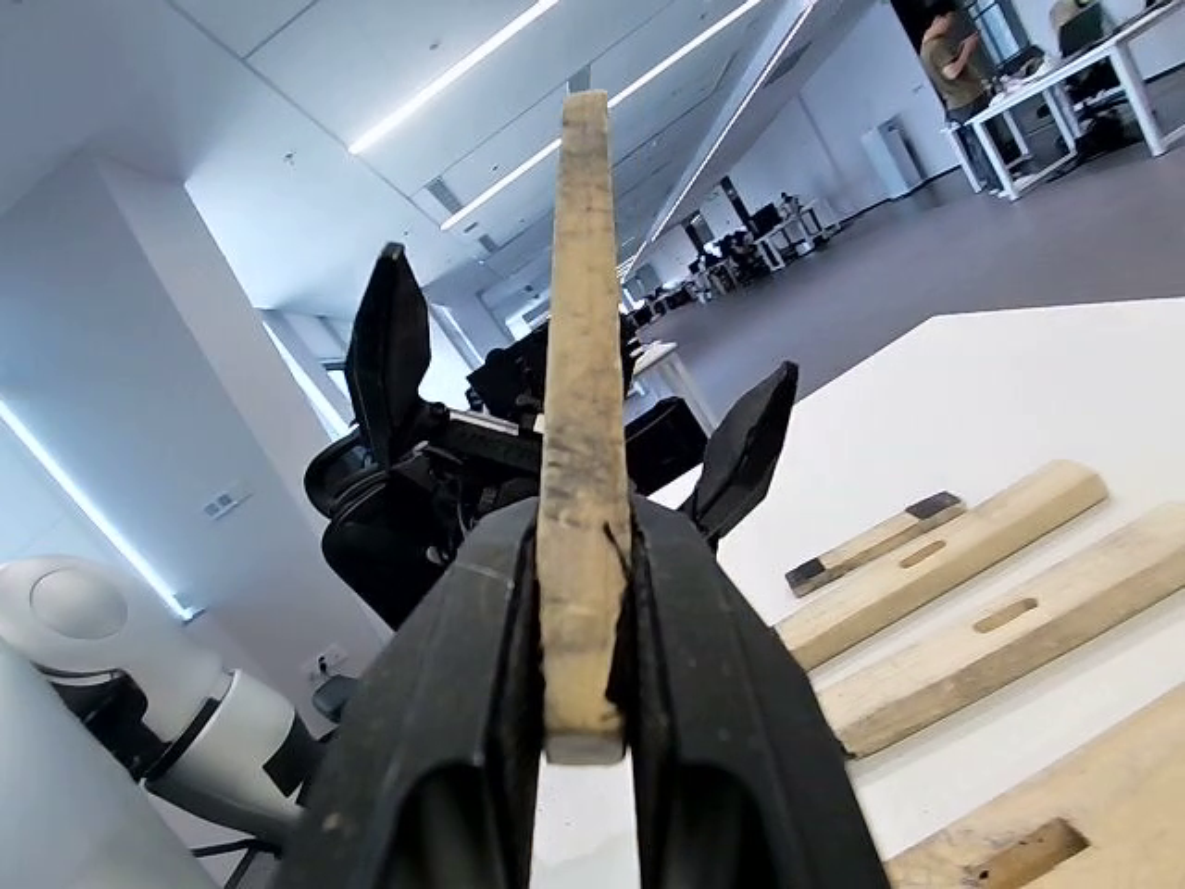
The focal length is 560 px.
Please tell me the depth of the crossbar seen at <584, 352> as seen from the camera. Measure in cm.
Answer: 9.6 centimeters
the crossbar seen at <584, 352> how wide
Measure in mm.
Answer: 12 millimeters
